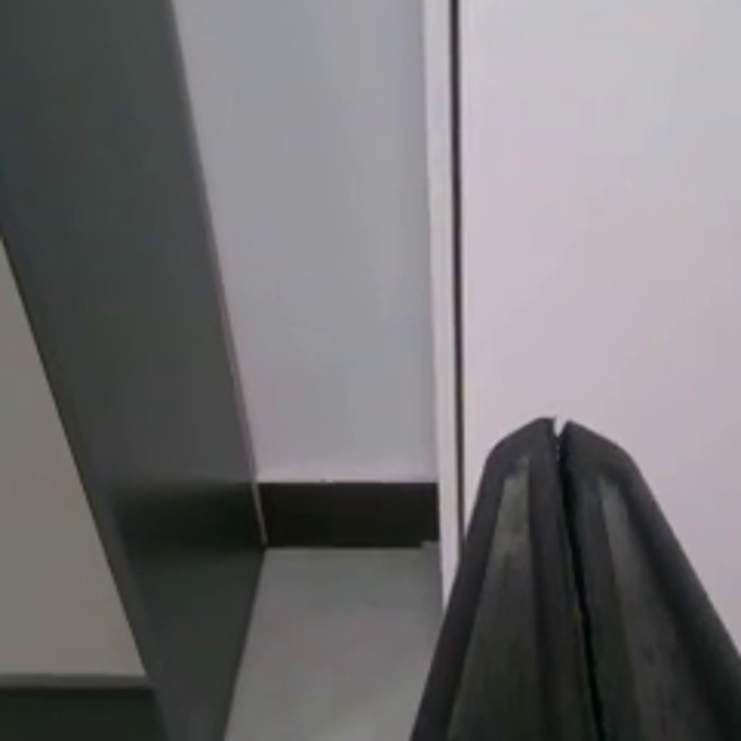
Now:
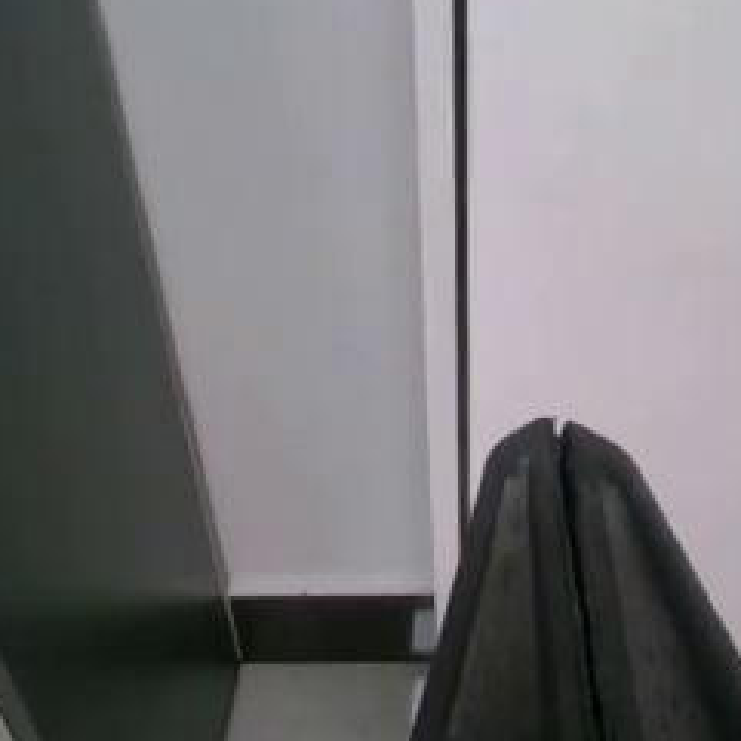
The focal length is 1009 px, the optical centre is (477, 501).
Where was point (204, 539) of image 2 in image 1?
[238, 434]
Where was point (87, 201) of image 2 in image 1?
[151, 108]
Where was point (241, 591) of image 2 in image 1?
[268, 477]
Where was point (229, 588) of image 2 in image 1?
[257, 475]
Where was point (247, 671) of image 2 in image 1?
[271, 555]
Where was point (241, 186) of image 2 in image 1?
[273, 106]
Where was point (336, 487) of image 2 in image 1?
[351, 381]
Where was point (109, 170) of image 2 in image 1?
[166, 88]
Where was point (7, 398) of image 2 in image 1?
[97, 248]
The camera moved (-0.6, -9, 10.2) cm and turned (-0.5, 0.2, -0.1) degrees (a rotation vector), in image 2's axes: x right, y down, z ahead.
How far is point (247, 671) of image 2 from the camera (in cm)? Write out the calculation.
In image 1: (271, 555)
Lens distortion: small
Without the rotation = (271, 555) rotated by (0.5, -0.2, 0.1) degrees = (267, 546)
Disparity in y = 546 − 671 = -125 px
Pixels from centre = 546 − 501 = 45 px
Depth = (focal length × move down − pixels from centre × move ahead) / disparity = (1009 × (-9) − 45 × 10.2) / (-125) = (-9081 − 459) / (-125) = -9540 / (-125) = 76.3 cm
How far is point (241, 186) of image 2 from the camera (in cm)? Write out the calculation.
In image 1: (273, 106)
Lens distortion: small
Without the rotation = (273, 106) rotated by (0.5, -0.2, 0.1) degrees = (269, 95)
Disparity in y = 95 − 186 = -91 px
Pixels from centre = 95 − 501 = -406 px
Depth = (focal length × move down − pixels from centre × move ahead) / disparity = (1009 × (-9) − (-406) × 10.2) / (-91) = (-9081 − (-4141.2)) / (-91) = -4939.8 / (-91) = 54.3 cm
